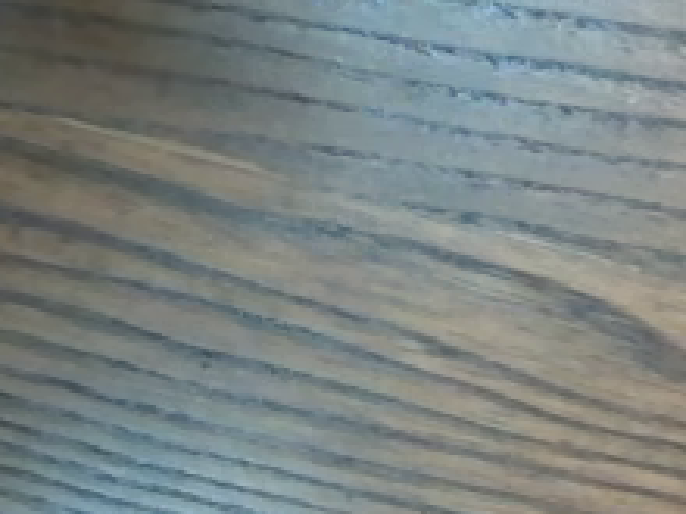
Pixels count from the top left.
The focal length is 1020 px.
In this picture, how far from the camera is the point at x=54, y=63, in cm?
14.0 cm

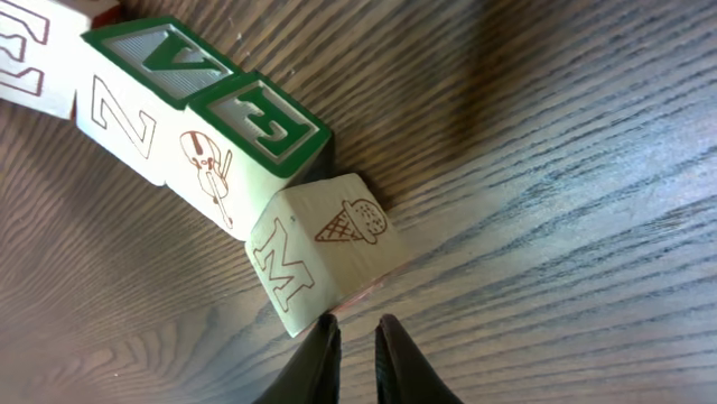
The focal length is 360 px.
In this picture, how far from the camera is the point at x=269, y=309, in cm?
17.8 cm

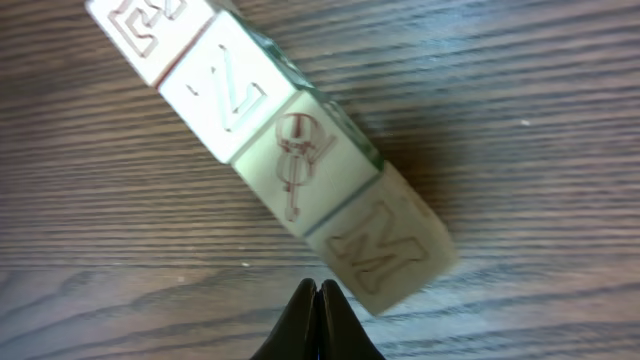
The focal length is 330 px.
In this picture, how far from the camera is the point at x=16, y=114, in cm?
14.6 cm

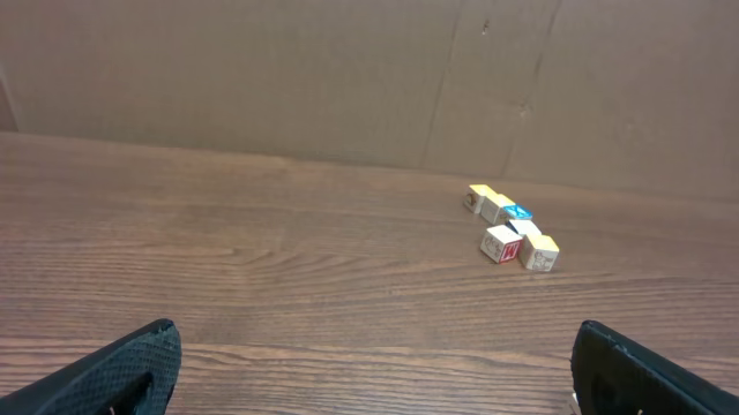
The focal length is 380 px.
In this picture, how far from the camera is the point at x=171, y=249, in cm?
37.1 cm

